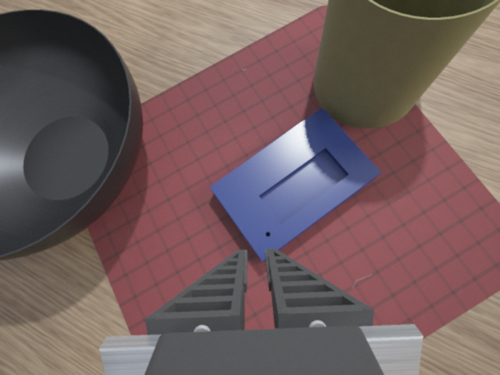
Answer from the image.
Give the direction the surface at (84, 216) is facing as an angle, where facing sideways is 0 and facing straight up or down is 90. 3°
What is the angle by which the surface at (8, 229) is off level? 38°
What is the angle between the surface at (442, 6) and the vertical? 0°
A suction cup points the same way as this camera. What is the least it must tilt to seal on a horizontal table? 16°
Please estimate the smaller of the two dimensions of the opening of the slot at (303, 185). 34 mm
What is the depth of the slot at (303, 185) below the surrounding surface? 7 mm
